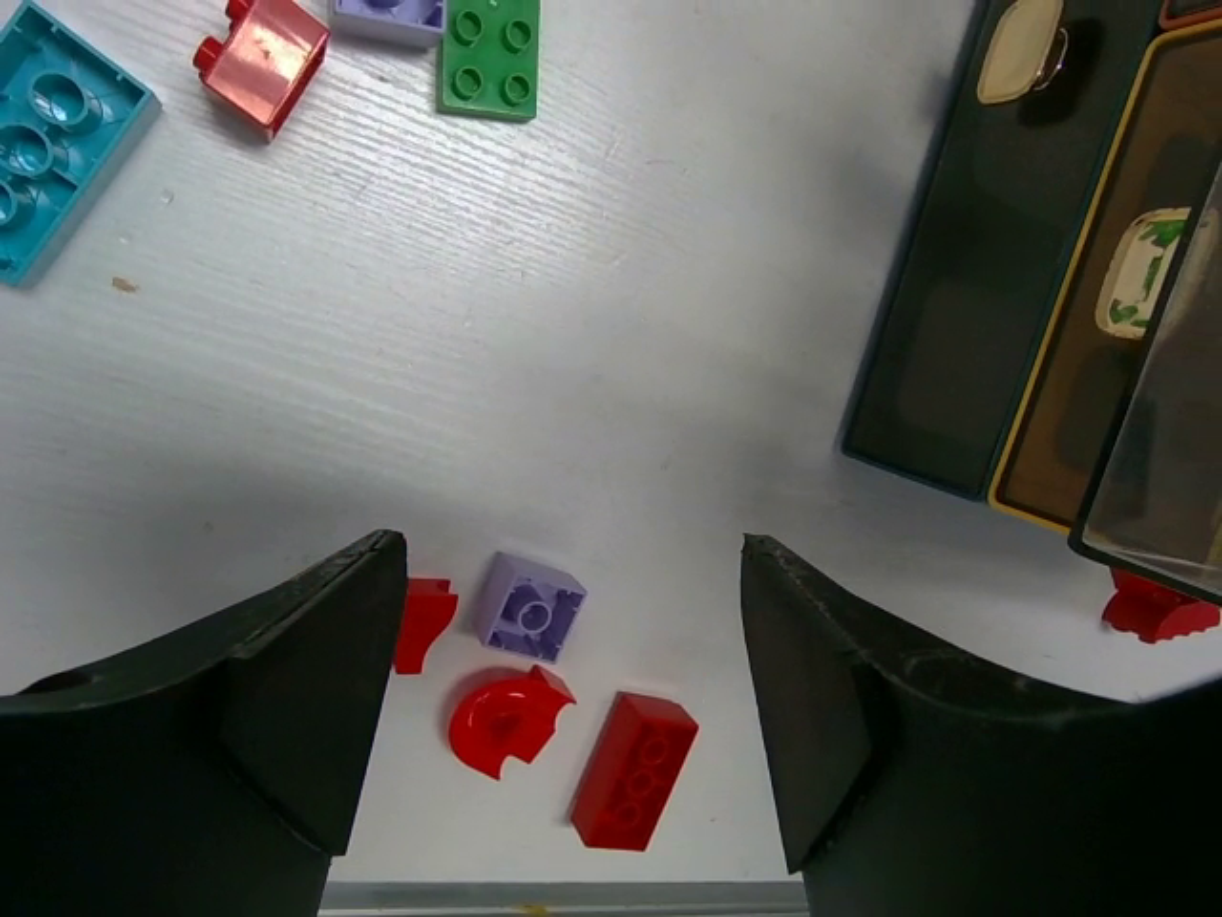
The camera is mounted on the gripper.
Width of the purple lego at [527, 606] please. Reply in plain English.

Width-wise, the purple lego at [527, 606] comes in at 4 cm.

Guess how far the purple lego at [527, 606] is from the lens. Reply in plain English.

The camera's distance to the purple lego at [527, 606] comes out to 28 cm.

